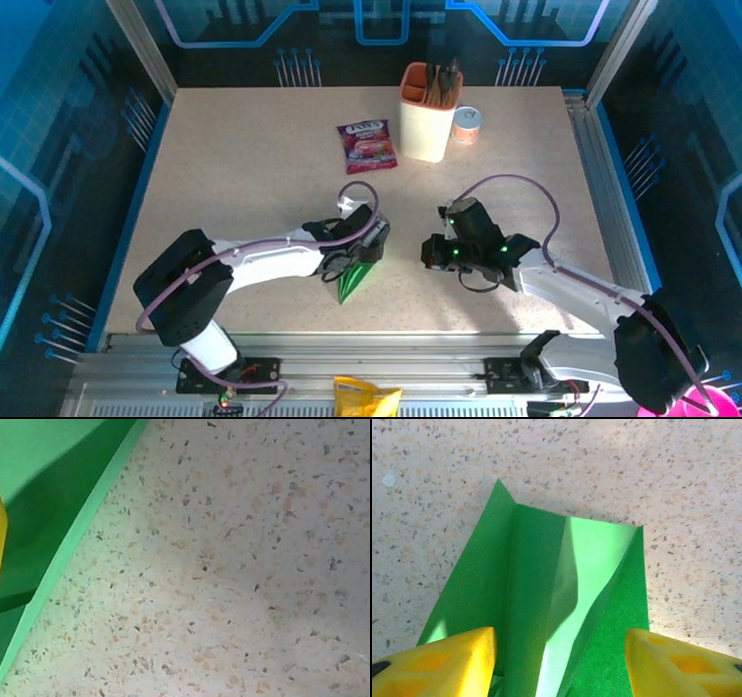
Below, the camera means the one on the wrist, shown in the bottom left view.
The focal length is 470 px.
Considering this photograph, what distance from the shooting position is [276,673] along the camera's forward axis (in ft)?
0.542

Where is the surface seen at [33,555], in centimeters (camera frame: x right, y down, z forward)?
(-6.9, -0.1, 20.9)

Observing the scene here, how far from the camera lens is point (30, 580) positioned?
0.689 feet

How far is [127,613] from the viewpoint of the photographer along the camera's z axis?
0.198 metres

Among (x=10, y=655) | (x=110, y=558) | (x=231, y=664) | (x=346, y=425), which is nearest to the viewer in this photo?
(x=346, y=425)

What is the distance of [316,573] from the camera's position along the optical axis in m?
0.158

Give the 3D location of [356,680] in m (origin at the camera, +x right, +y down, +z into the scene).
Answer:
(0.055, 0.040, 0.152)

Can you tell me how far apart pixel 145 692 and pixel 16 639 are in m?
0.072

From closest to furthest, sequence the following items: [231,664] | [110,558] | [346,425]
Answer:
[346,425]
[231,664]
[110,558]

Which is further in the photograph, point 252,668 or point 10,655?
point 10,655

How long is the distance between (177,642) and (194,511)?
0.171ft

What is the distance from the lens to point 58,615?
0.219 m

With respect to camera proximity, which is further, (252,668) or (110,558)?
(110,558)

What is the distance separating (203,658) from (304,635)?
0.133 ft

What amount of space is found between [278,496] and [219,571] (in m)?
0.035

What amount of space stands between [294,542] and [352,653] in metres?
0.041

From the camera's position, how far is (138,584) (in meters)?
0.196

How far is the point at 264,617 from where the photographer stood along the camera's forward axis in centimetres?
16.8

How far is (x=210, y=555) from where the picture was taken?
17.8 cm

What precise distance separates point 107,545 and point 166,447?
0.163 ft

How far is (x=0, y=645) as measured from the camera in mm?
219

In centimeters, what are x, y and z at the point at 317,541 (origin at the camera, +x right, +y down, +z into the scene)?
(4.4, -0.6, 15.8)
